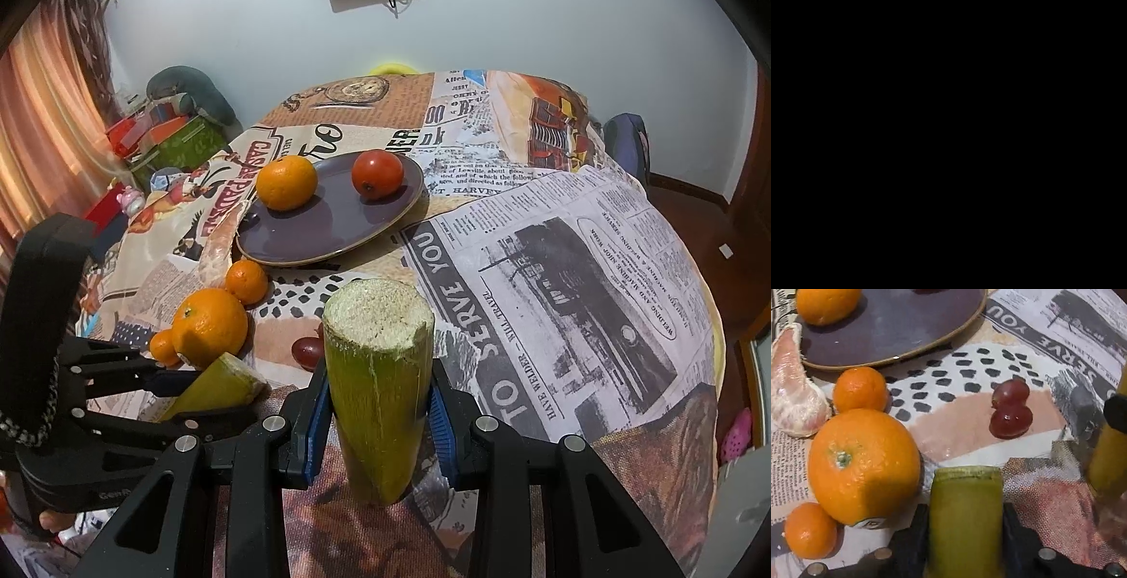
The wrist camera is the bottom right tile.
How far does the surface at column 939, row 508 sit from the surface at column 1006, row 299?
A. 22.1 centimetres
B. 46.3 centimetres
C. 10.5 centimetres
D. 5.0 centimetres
A

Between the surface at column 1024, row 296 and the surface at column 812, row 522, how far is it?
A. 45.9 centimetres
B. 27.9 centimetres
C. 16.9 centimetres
B

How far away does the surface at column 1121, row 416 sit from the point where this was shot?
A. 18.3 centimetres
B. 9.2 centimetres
B

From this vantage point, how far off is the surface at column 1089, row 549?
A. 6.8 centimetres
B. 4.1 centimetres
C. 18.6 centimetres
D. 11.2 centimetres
D

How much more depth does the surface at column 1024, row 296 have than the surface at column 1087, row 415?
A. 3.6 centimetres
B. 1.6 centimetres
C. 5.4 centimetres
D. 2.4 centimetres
C

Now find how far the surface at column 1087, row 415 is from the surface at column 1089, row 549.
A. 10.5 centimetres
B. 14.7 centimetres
A

